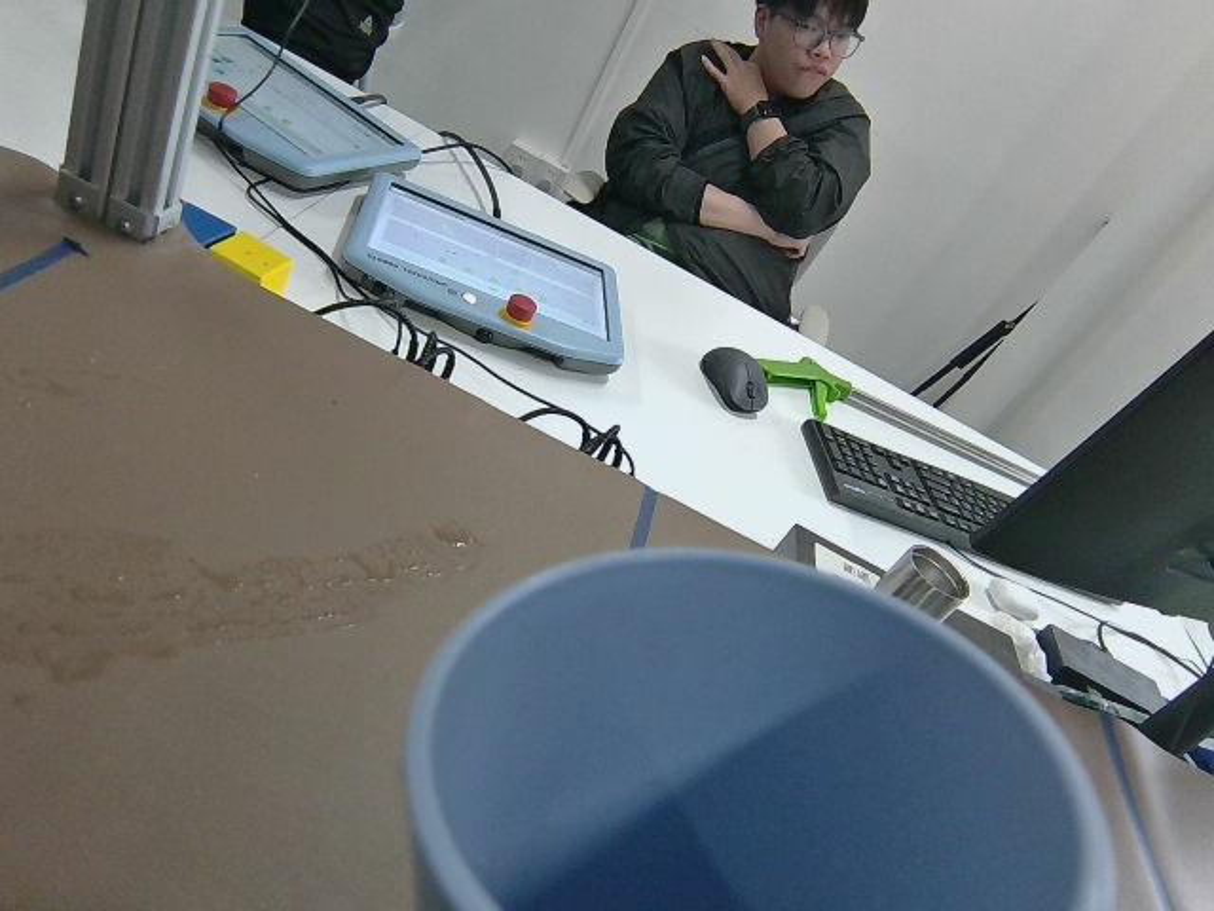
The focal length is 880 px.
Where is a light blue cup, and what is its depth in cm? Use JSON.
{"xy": [655, 729], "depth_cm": 15.2}
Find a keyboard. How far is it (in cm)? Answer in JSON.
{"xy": [869, 479], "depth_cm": 99.4}
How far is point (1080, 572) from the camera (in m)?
0.741
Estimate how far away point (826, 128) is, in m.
1.592
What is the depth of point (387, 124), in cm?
111.8
